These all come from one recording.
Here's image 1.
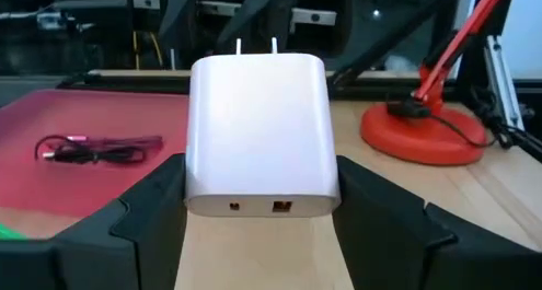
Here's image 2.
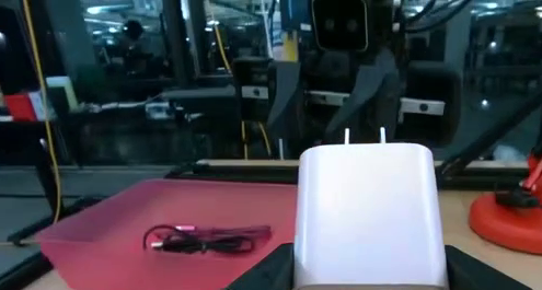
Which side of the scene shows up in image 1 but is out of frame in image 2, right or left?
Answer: Right
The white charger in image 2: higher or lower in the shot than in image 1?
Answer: Lower
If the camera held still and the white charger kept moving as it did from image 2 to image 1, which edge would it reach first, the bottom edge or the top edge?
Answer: The top edge
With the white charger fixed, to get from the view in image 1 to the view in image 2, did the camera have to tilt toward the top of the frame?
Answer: Yes
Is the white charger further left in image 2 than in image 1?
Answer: No
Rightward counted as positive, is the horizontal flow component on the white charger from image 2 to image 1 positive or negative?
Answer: Negative
